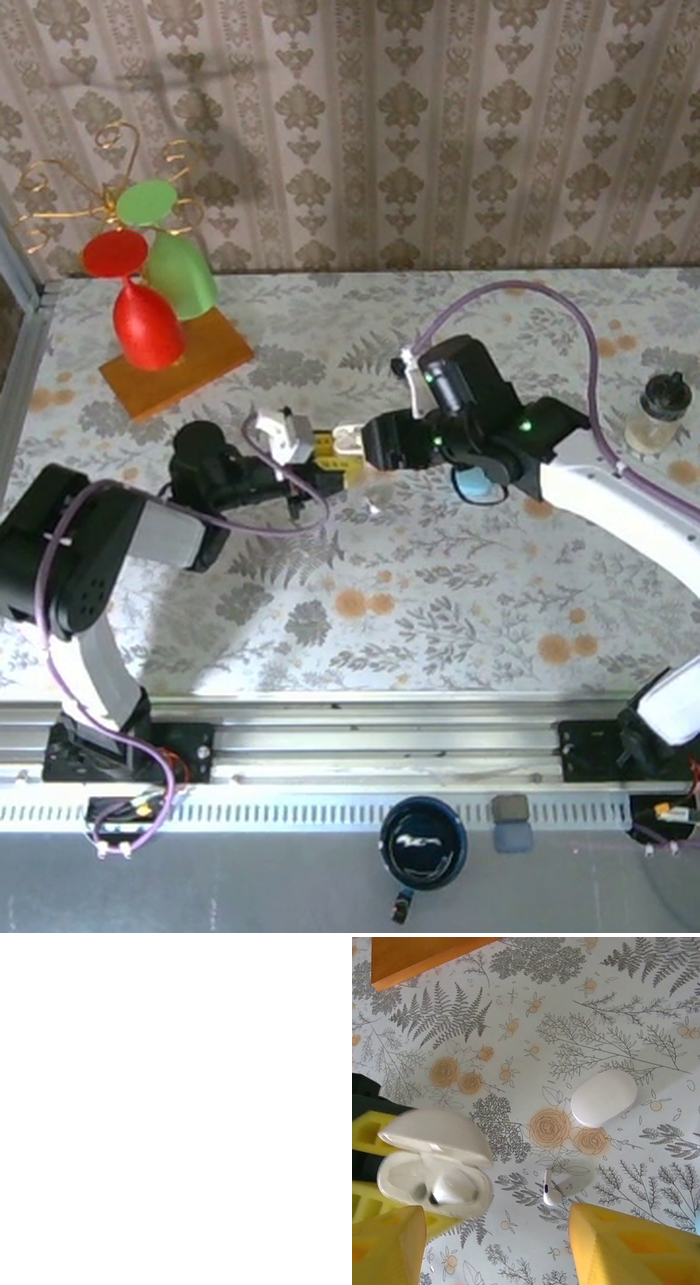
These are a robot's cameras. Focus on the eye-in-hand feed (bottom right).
[request] In tool terms, how much left/right and up/down until the tool tip points at the case at pixel 438,1147?
[reply] Left 2.2 cm / up 1.3 cm
[request] lateral offset of the loose earbud at pixel 551,1191 from the end effector's fingertips.
[reply] Right 5.2 cm
[request] What lateral offset separates the smooth white pebble at pixel 604,1097 from the gripper's fingertips?
[reply] Right 9.7 cm
[request] Depth to the case at pixel 438,1147, please.
[reply] 10.8 cm
[request] How far into the scene is the smooth white pebble at pixel 604,1097, counting from the camera?
[reply] 24.6 cm
